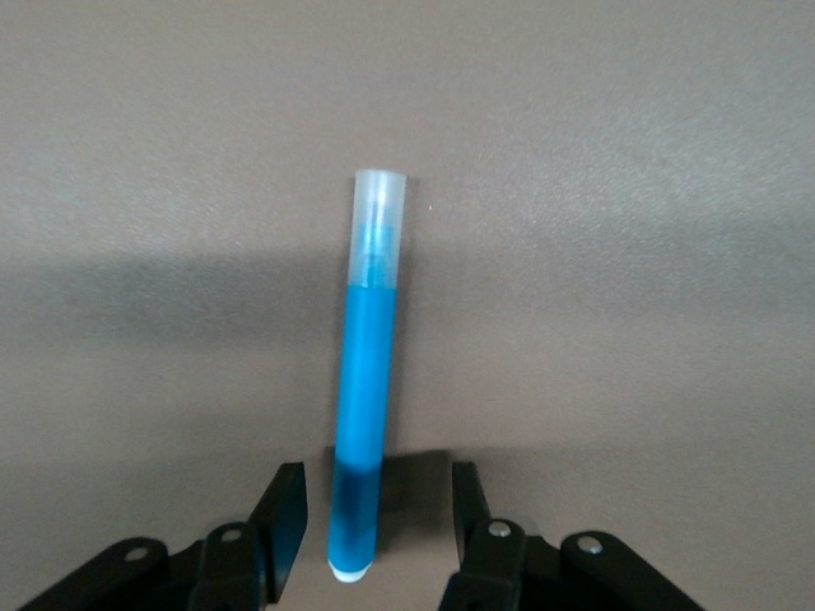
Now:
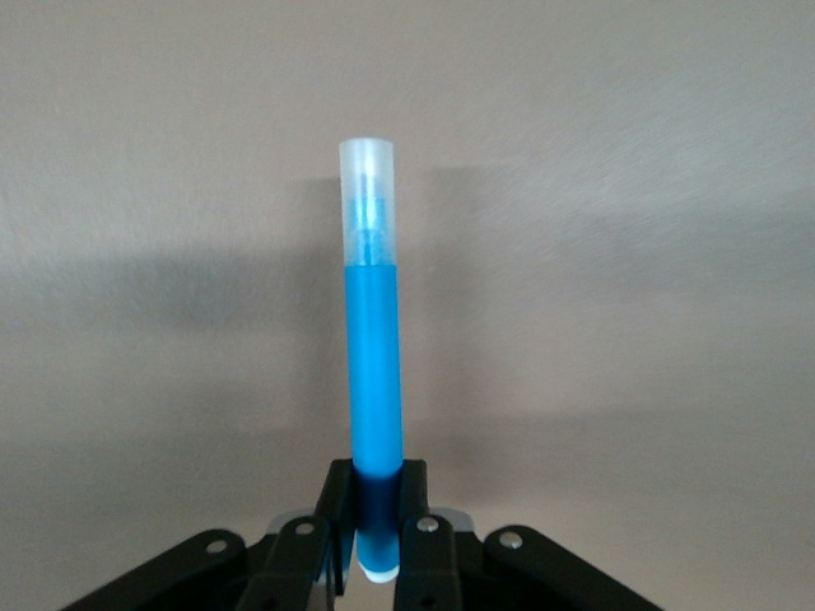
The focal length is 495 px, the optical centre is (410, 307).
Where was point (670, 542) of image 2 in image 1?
[715, 546]
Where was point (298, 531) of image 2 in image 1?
on the gripper
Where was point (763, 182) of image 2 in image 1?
out of view
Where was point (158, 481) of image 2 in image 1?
[102, 464]
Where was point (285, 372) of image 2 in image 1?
[253, 333]
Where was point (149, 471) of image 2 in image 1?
[91, 452]
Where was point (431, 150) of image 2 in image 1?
[430, 63]
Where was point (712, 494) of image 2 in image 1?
[767, 488]
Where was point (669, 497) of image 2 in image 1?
[714, 490]
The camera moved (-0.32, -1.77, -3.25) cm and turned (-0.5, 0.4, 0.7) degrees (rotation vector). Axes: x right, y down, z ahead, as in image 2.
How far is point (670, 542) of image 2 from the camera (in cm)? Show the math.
In image 1: (715, 546)
Lens distortion: small
Without the rotation = (715, 546) rotated by (0.5, -0.4, -0.7) degrees = (712, 536)
Parallax in x = 712 - 670 = 42 px
Pixels from centre = 712 - 410 = 302 px
Depth = (focal length × move right - pixels from centre × move ahead) / parallax = (495 × (-0.32) - 302 × (-3.25)) / 42 = (-158.4 - (-981.5)) / 42 = 823.1 / 42 = 19.6 cm
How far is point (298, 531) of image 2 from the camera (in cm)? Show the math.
In image 1: it moves with the camera, so can't triangulate
Depth ≈ 11.6 cm
